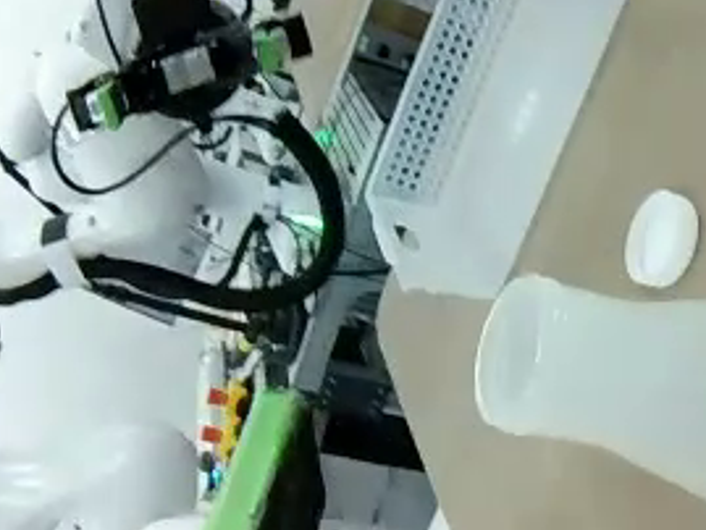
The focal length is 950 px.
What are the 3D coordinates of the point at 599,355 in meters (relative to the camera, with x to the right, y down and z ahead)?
(0.069, 0.026, 0.261)

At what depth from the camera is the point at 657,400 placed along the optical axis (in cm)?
26.6

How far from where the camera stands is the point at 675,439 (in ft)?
0.89

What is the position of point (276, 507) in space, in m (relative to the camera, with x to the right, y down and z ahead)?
(-0.011, 0.032, 0.125)

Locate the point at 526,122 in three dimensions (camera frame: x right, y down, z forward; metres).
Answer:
(0.121, -0.100, 0.655)

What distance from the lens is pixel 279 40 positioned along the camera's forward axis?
21.75 inches

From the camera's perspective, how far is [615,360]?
0.26 meters

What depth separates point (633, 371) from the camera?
10.37 inches

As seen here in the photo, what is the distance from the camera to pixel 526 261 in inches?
26.94

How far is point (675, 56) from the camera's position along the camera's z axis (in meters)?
0.54

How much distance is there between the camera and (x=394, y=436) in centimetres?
247.4

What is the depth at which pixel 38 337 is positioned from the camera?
3694 mm
